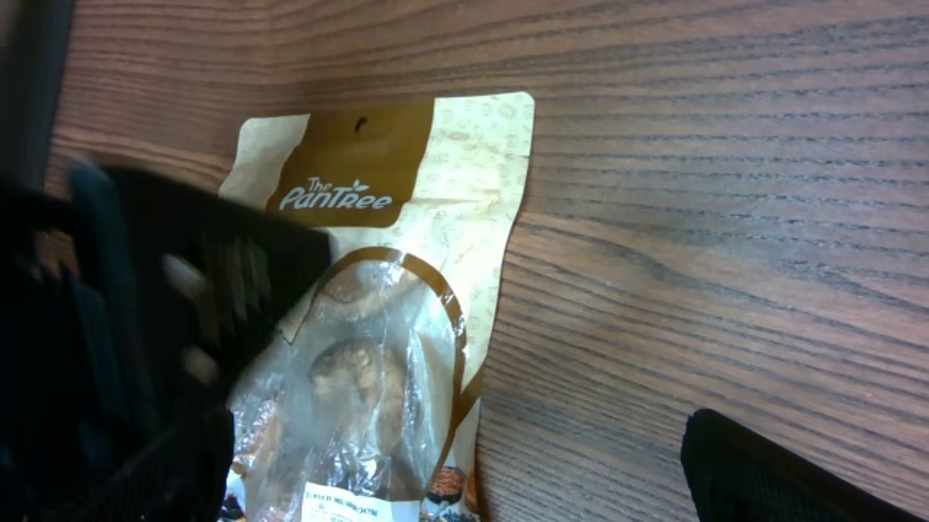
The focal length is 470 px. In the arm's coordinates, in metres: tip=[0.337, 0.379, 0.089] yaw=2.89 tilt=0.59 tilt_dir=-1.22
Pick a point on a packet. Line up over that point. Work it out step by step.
Packet: at (401, 174)
Going straight down, the gripper lands at: (547, 360)
Offset right in the picture: about -0.057 m
Offset up in the picture: about 0.074 m
Picture right, in the arm's axes = (cos(yaw), sin(yaw)) = (cos(2.89), sin(2.89)) = (-0.969, 0.249)
Picture up, in the arm's axes = (-sin(yaw), cos(yaw)) = (-0.249, -0.969)
Move = offset right * picture right + offset up * picture up = -0.057 * (-0.969, 0.249) + 0.074 * (-0.249, -0.969) = (0.037, -0.086) m
Goal = tip + move = (0.337, 0.379) + (0.037, -0.086) = (0.374, 0.293) m
Length of the move = sqrt(0.037^2 + (-0.086)^2) = 0.094 m
Already lined up (within 0.02 m)? 0.094 >= 0.02, so no
